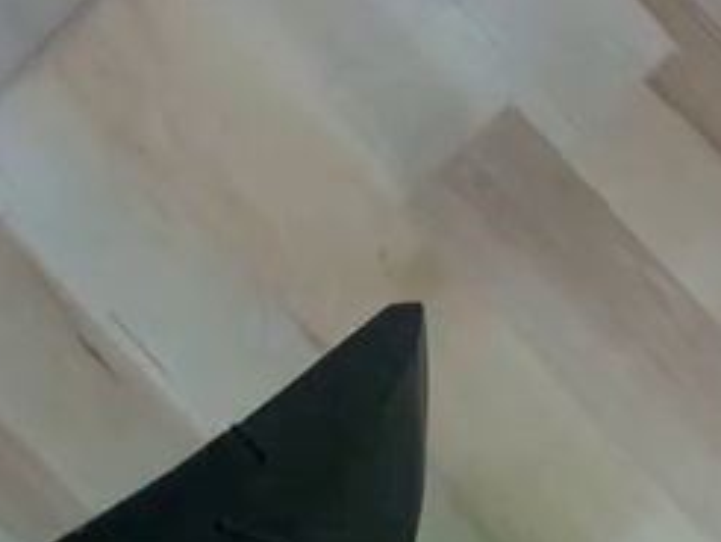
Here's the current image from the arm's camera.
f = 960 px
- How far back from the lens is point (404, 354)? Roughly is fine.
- 0.09 m.
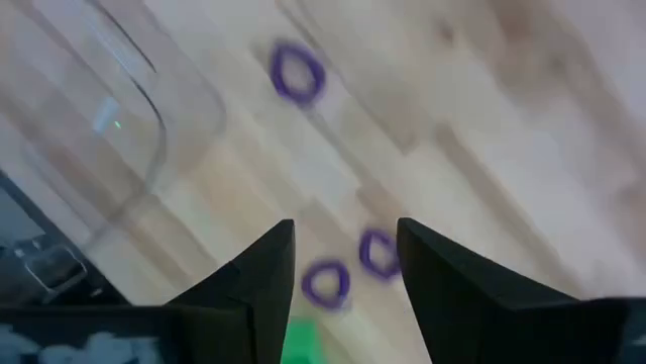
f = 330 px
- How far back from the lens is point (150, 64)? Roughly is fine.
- 0.30 m.
